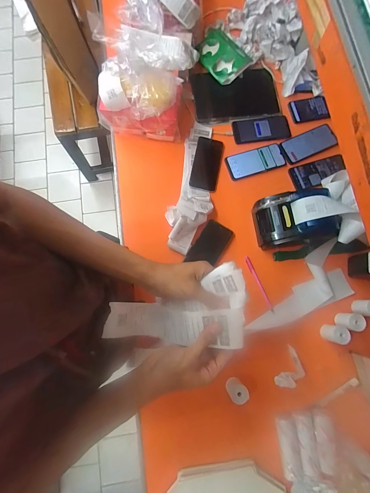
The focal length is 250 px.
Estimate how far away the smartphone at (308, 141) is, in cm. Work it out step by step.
Edge pixels: (284, 155), (333, 133)
True span across the view ~ 15.3 cm
Span in pixels = sqrt((333 - 284)**2 + (155 - 133)**2) = 54 px
Depth = focal length * true span / span in pixels = 250 * 15.3 / 54 = 70.8 cm
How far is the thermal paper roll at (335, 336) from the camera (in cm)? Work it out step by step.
Edge pixels: (319, 329), (351, 338)
True span across the view ~ 7.6 cm
Span in pixels = sqrt((351 - 319)**2 + (338 - 329)**2) = 33 px
Depth = focal length * true span / span in pixels = 250 * 7.6 / 33 = 57.6 cm
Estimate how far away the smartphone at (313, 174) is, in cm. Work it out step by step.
Edge pixels: (291, 180), (345, 165)
True span across the view ~ 15.4 cm
Span in pixels = sqrt((345 - 291)**2 + (180 - 165)**2) = 56 px
Depth = focal length * true span / span in pixels = 250 * 15.4 / 56 = 68.8 cm
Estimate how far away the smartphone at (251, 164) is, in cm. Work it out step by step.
Edge pixels: (228, 169), (282, 154)
True span across the view ~ 15.8 cm
Span in pixels = sqrt((282 - 228)**2 + (169 - 154)**2) = 56 px
Depth = focal length * true span / span in pixels = 250 * 15.8 / 56 = 70.5 cm
